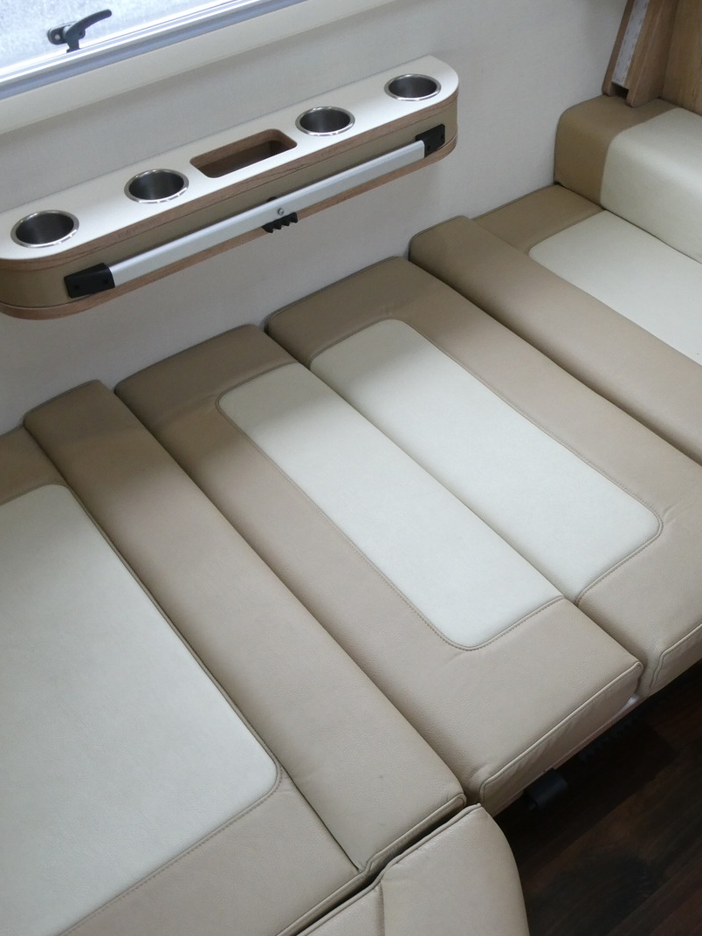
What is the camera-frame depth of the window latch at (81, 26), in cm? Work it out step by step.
Edges: (47, 40), (112, 14)
Physical size across the line of sight ≈ 9.7 cm
Apparent size = sqrt((112 - 47)^2 + (40 - 14)^2) = 70 px
Focal length ≈ 970 px
Depth = focal length * physical size / apparent size = 970 * 9.7 / 70 = 134.4 cm
